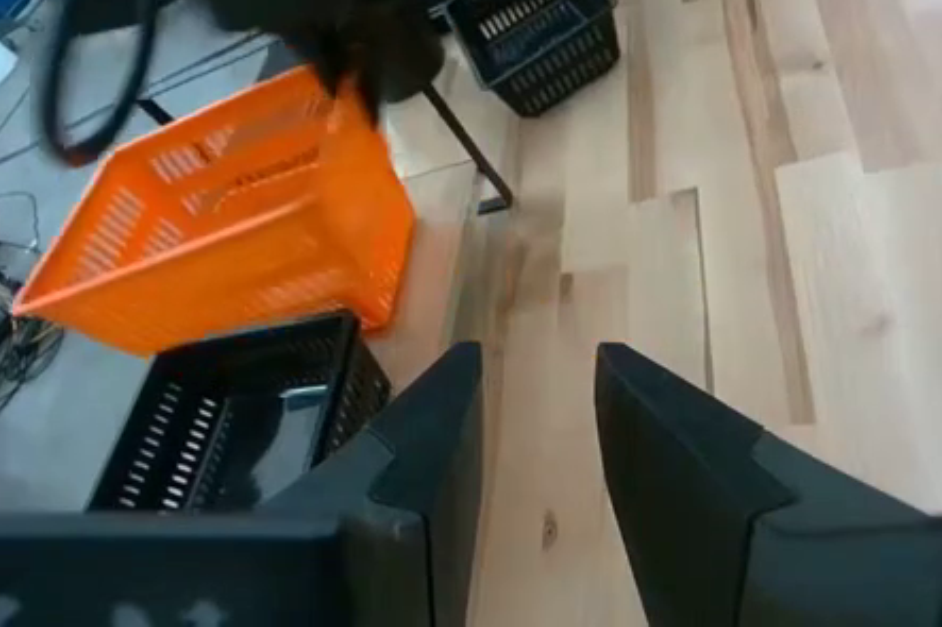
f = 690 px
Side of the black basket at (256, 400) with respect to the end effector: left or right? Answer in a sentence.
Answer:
The lateral correction needed for the black basket at (256, 400) is to the left.
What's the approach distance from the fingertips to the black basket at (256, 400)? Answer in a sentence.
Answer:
The fingertips would draw even with the black basket at (256, 400) after a forward move of 0.264 meters.
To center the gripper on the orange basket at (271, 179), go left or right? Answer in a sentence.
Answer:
The side of the gripper that the orange basket at (271, 179) is on is the left.
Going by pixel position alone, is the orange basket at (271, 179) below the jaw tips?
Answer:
No.
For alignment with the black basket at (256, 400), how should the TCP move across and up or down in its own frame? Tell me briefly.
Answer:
Move the gripper 0.146 meters left and 0.172 meters down.
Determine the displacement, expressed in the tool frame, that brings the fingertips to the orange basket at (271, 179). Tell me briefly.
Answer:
Shift 0.149 meters left, 0.056 meters down and 0.350 meters forward.
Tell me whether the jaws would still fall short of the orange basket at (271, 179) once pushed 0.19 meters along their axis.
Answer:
Yes
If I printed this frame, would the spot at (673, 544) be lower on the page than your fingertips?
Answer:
Yes.
